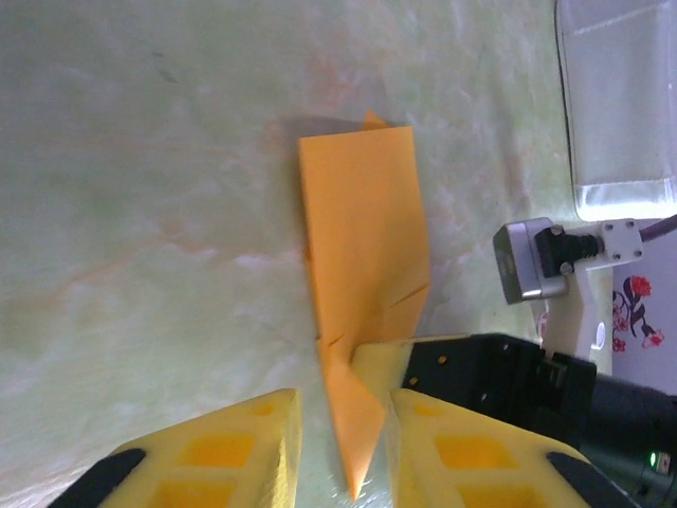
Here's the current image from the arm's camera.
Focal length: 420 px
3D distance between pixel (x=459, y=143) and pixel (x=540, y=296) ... 140 mm
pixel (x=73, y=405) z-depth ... 140 mm
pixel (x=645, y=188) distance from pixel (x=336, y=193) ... 363 mm
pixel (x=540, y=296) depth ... 203 mm
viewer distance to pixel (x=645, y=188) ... 408 mm
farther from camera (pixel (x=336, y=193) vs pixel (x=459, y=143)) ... pixel (x=459, y=143)
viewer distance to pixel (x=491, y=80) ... 330 mm
